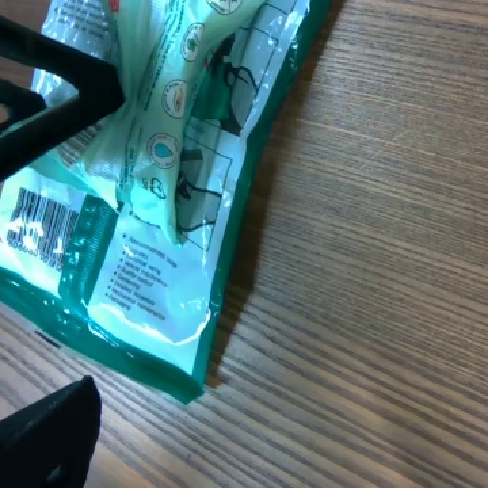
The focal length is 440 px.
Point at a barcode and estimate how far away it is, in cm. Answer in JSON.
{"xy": [42, 217], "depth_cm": 21.1}
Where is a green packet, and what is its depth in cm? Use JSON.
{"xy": [113, 283], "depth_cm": 20.2}
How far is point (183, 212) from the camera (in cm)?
18.1
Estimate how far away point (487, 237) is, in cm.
15.4
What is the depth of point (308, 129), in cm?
17.5
